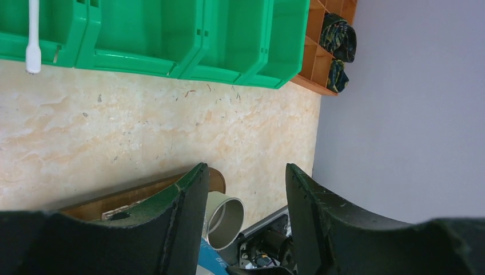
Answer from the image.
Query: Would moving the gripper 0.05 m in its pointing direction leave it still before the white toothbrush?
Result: yes
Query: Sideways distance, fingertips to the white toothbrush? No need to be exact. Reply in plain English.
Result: The arm's lateral step to align the jaws with the white toothbrush is 0.18 m to the left.
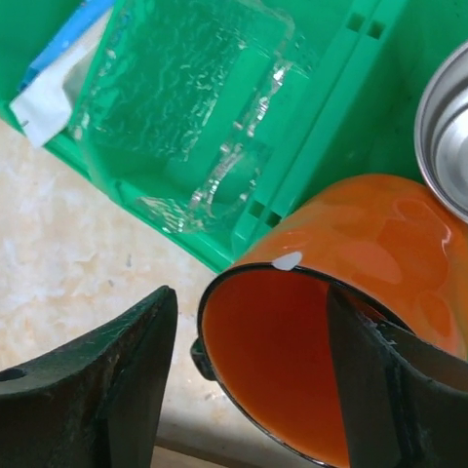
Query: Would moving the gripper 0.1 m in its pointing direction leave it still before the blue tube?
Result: yes
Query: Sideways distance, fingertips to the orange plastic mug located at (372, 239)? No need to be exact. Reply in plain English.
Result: The arm's lateral step to align the jaws with the orange plastic mug is 0.04 m to the right.
